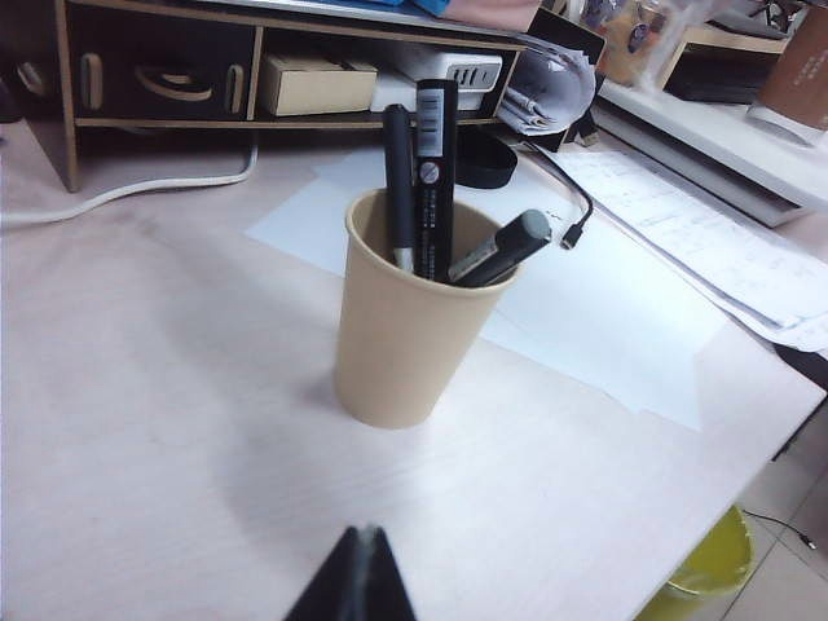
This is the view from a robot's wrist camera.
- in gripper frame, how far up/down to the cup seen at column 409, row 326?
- It's 3 centimetres down.
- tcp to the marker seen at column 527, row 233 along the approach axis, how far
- I'd say 12 centimetres.
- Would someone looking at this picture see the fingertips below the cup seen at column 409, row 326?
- Yes.
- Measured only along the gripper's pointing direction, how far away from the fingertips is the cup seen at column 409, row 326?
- Looks like 12 centimetres.
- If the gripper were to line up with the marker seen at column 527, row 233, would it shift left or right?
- Looks like right.
